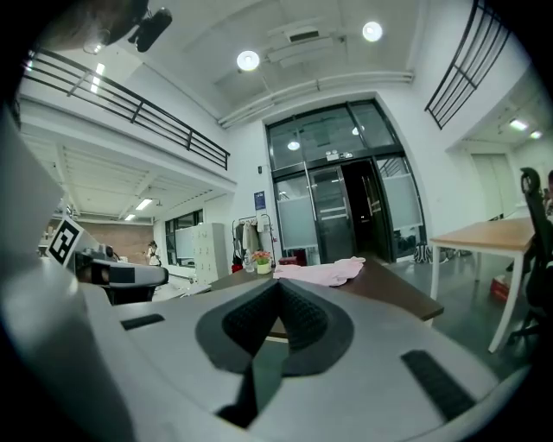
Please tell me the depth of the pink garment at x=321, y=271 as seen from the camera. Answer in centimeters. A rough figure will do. 82
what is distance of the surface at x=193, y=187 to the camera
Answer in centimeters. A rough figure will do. 333
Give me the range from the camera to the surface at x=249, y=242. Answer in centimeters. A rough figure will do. 264
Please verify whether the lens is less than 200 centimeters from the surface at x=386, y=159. Nope
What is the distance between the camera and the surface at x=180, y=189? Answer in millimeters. 3223
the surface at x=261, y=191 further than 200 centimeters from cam Yep
